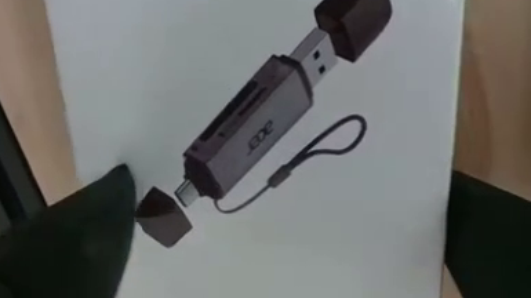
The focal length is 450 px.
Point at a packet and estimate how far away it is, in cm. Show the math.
Position in the image: (266, 33)
Endpoints: (65, 113), (455, 113)
Apparent size = 455 - 65 = 390 px
True size ≈ 7.9 cm
Depth = focal length × true size / apparent size = 450 × 7.9 / 390 = 9.1 cm
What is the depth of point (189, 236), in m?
0.10
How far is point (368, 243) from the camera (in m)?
0.09
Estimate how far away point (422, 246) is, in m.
0.09
